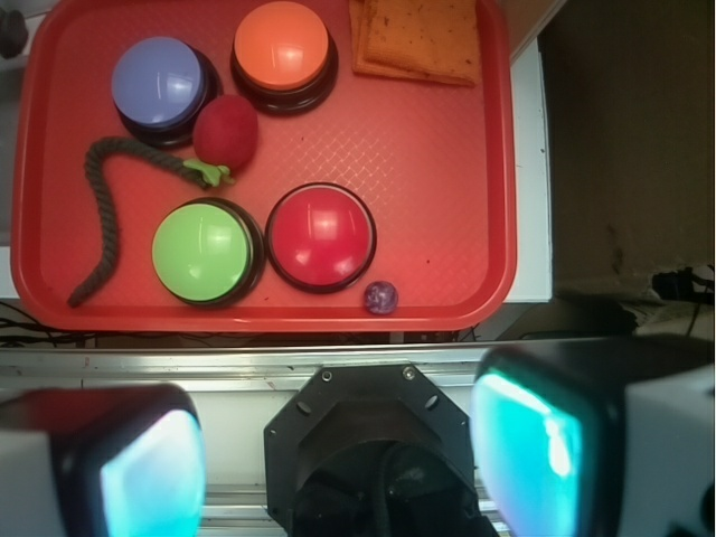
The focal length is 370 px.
From where this photo was taken, how far away is the pale-green dome button at (201, 248)?
Options: 0.261 meters | 0.400 meters
=> 0.261 meters
How far off is the spot at (440, 216) from whoever took this picture?
Options: 0.213 meters | 0.300 meters
=> 0.300 meters
Is the red tray at (449, 168) more distant from the camera than 0.2 meters?
Options: No | Yes
=> Yes
